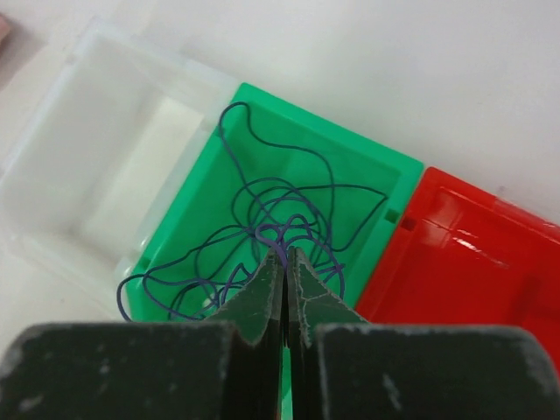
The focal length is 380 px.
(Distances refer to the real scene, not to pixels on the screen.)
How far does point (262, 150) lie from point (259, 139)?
14 mm

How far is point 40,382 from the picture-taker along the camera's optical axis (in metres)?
0.032

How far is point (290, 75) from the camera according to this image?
1.040 feet

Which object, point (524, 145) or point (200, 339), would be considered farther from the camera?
point (524, 145)

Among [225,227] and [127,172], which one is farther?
[127,172]

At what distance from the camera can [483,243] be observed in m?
0.257

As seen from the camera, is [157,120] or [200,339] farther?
[157,120]

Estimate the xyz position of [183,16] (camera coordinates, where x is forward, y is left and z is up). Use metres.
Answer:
(0.344, 0.088, 0.176)

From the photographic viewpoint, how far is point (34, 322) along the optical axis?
1.029ft

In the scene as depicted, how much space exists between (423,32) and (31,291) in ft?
1.279

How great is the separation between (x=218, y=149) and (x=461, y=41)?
8.69 inches

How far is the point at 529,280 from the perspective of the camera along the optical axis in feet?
0.822

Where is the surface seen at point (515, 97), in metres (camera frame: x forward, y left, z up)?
(0.285, -0.182, 0.087)

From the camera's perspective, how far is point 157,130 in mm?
327

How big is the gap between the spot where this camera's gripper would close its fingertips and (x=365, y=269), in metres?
0.071

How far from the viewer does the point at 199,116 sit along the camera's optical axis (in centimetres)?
32.2

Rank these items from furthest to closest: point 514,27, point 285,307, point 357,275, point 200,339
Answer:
1. point 514,27
2. point 357,275
3. point 285,307
4. point 200,339

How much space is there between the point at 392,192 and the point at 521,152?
14.0cm

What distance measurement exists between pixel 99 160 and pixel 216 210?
0.416 ft

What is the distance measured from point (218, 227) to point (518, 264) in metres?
0.208

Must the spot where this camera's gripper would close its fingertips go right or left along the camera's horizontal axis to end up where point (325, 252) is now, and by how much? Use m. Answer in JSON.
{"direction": "right", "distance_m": 0.031}

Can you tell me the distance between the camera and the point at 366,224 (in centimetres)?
27.3

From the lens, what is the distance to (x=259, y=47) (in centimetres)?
32.7

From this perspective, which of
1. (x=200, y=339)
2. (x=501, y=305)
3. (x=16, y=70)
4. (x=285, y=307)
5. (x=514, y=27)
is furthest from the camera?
(x=16, y=70)

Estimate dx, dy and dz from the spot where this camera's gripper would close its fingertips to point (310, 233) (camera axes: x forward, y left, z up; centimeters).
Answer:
(13.1, -2.0, 0.0)

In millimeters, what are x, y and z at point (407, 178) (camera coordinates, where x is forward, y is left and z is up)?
(208, -71, 18)

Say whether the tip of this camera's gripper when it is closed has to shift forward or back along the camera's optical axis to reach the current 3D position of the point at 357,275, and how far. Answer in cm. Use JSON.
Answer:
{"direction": "forward", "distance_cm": 5.4}
